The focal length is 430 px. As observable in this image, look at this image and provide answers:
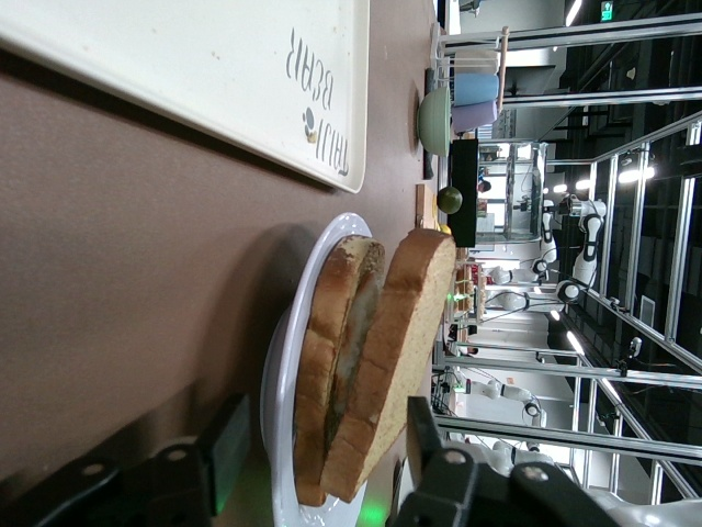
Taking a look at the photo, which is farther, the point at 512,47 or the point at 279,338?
the point at 512,47

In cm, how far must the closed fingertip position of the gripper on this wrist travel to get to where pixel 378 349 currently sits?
5.3

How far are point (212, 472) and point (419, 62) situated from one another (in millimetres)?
862

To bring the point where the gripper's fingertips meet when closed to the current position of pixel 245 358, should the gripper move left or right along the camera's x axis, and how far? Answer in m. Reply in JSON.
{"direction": "left", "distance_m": 0.044}

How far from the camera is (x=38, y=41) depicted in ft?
0.338

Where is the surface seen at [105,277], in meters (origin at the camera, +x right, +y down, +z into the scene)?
(-0.075, 0.003, 0.128)

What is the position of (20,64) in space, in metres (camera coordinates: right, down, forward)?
(-0.081, -0.049, 0.102)

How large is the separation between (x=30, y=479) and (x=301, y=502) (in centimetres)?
15.5

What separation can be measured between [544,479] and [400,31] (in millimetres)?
642

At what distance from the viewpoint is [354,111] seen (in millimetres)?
369

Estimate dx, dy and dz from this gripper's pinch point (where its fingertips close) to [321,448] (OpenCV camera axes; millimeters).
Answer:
(-7, 35, 65)

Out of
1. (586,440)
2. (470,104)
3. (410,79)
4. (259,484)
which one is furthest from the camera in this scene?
(586,440)

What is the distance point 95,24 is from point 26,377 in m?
0.097

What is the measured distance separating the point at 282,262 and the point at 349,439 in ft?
0.342

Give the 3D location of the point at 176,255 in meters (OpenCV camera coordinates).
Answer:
(-0.067, -0.005, 0.159)

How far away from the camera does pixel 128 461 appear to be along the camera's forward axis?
139mm

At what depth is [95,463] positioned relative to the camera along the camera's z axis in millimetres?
107

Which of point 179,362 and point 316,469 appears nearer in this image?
point 179,362

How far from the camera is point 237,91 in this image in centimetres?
19.1

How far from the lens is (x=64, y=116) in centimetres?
11.3

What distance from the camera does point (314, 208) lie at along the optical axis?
298 millimetres

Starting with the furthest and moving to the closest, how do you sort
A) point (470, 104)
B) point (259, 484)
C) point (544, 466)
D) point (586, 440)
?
point (586, 440) → point (470, 104) → point (259, 484) → point (544, 466)

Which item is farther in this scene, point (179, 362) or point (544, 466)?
point (179, 362)

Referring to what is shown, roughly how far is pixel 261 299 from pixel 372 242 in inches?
2.90

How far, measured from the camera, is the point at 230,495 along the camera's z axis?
0.201 m

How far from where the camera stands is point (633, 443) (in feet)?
4.074

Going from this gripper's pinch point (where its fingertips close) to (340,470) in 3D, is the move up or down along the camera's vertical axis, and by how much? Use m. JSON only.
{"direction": "down", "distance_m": 0.040}
